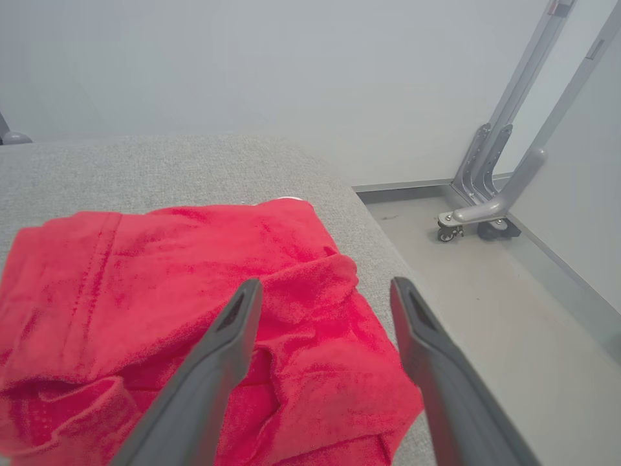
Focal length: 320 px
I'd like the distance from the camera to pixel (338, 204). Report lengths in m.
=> 0.265 meters
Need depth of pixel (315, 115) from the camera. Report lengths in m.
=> 0.648 meters
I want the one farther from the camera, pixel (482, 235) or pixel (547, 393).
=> Pixel (482, 235)
